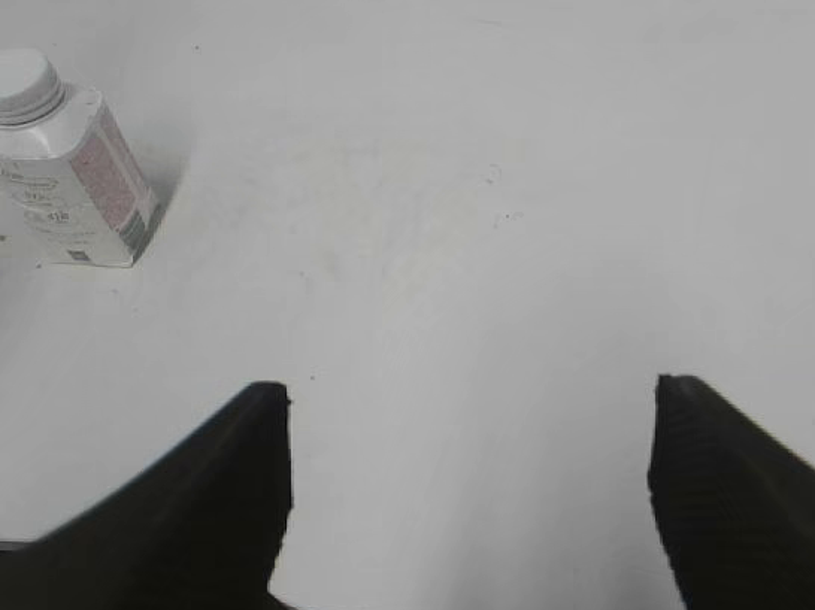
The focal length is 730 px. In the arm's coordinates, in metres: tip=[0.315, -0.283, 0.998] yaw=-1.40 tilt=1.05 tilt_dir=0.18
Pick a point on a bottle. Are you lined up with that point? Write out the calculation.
Bottle: pixel (75, 170)
Going straight down, the gripper lands: below the picture
Gap right in the picture ≈ -0.202 m
Gap up in the picture ≈ 0.219 m
Picture right, in the arm's axes = (cos(yaw), sin(yaw)) = (cos(-1.40), sin(-1.40)) = (0.170, -0.985)
Picture up, in the arm's axes = (-sin(yaw), cos(yaw)) = (0.985, 0.170)
Move = gap right × picture right + gap up × picture up = -0.202 × (0.170, -0.985) + 0.219 × (0.985, 0.170) = (0.181, 0.236) m
Goal = tip + move = (0.315, -0.283) + (0.181, 0.236) = (0.496, -0.047) m
Length of the move = √(0.181² + 0.236²) = 0.297 m
Lined up (within 0.02 m)? 0.297 ≥ 0.02, so no
